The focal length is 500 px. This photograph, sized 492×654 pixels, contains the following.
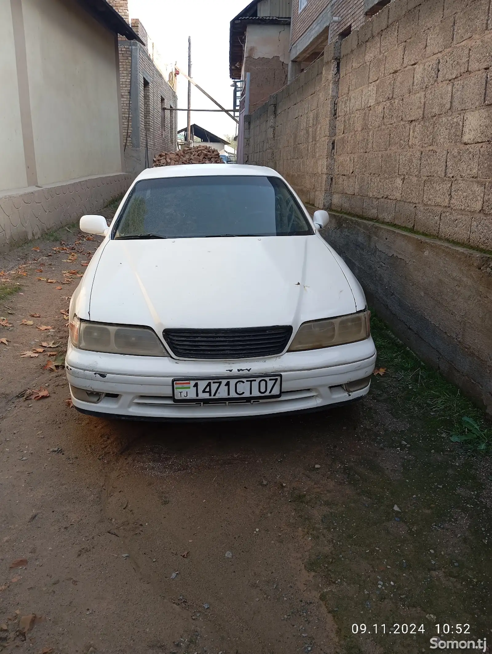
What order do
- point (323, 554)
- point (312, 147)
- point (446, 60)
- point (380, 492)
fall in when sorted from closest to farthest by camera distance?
point (323, 554) < point (380, 492) < point (446, 60) < point (312, 147)

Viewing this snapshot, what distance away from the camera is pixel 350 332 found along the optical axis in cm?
282

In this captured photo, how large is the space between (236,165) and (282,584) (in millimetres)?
3577

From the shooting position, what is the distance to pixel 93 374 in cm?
262

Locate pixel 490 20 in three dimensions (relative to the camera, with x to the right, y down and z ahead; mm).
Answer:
(1558, -1949, 3211)

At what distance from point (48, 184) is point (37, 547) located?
8.32 m

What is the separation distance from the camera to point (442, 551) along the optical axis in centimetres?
217

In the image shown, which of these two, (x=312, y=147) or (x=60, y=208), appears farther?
(x=60, y=208)

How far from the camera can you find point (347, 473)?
271 cm

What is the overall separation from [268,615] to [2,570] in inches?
42.9

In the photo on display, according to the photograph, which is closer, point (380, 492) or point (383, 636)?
point (383, 636)

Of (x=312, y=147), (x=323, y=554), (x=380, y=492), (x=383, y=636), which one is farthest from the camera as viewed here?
(x=312, y=147)

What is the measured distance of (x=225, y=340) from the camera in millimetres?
2590

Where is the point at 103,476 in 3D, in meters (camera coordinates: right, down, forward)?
(-0.75, 0.79, 2.67)

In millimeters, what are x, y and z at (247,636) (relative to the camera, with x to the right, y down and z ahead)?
(5, 1089, 1774)

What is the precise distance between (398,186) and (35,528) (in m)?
3.98

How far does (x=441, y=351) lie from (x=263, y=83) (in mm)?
17348

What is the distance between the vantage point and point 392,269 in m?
4.53

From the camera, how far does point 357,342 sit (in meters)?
2.84

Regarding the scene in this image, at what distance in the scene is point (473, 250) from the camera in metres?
3.37

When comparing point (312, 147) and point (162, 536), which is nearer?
point (162, 536)

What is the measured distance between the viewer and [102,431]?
311cm

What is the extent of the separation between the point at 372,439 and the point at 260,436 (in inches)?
26.6
